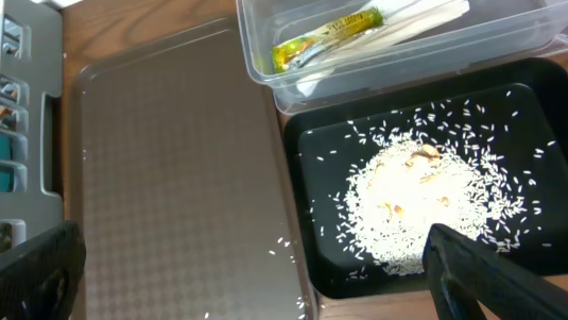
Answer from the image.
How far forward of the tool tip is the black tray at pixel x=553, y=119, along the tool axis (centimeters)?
Roughly 24 centimeters.

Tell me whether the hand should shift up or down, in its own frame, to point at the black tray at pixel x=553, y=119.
The gripper should go down.

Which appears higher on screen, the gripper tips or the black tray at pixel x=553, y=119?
In the image, the black tray at pixel x=553, y=119 appears higher than the gripper tips.

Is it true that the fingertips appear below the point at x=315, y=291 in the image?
No.

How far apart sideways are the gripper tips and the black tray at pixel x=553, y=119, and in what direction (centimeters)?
Estimate: 30 centimeters right.

